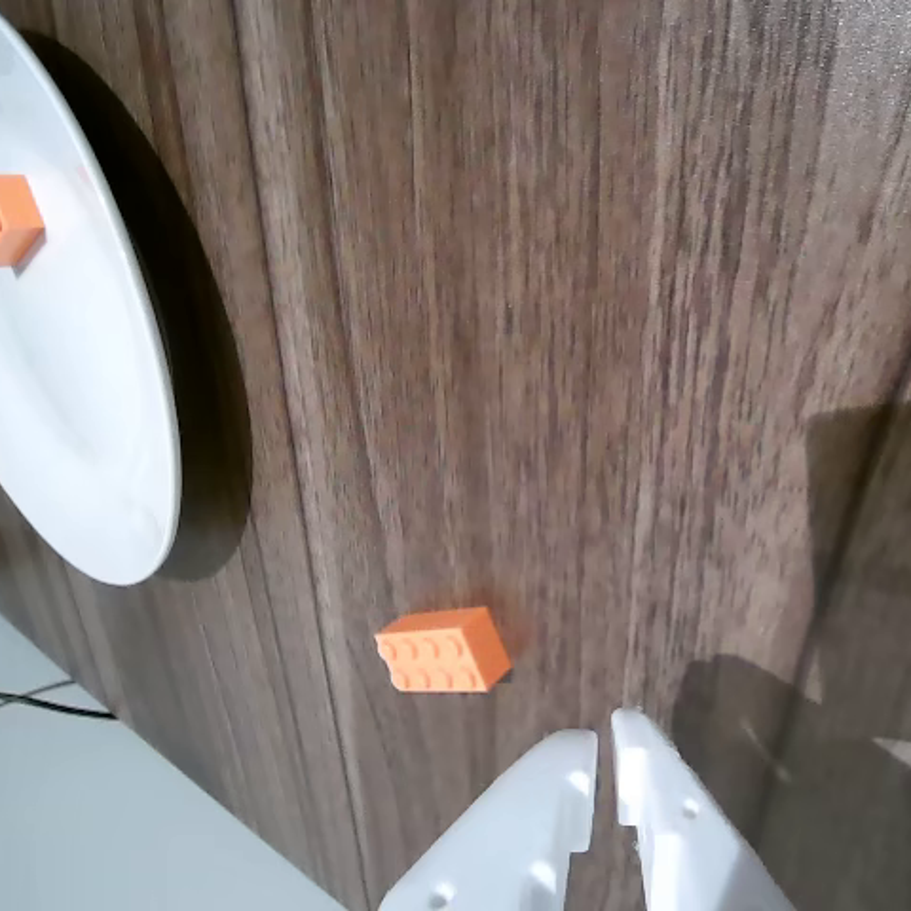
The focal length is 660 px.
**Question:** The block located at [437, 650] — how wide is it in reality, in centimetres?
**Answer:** 2.0 cm

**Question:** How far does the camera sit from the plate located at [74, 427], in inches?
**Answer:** 10.2 in

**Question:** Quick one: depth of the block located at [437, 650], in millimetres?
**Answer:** 164 mm

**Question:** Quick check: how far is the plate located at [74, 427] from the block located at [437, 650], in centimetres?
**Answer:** 19.2 cm

